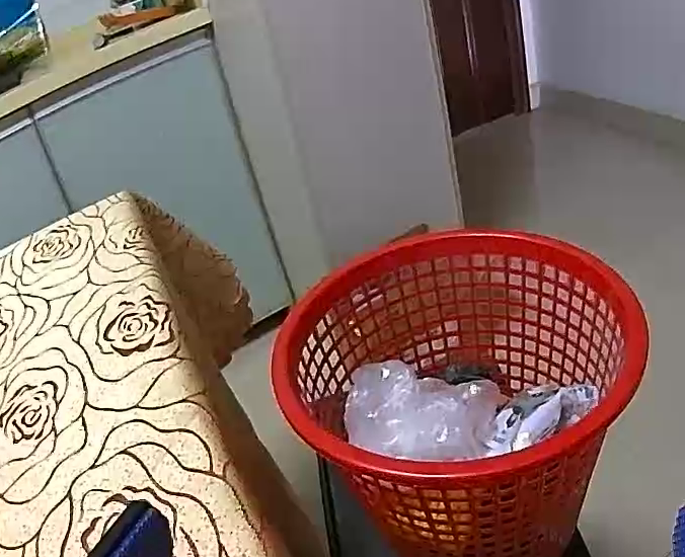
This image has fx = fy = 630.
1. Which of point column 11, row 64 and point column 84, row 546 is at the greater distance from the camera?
point column 11, row 64
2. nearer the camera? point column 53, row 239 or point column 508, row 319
point column 508, row 319
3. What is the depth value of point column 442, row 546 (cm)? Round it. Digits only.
32
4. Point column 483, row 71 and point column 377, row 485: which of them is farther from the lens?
point column 483, row 71
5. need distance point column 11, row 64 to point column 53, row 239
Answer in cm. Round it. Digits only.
109
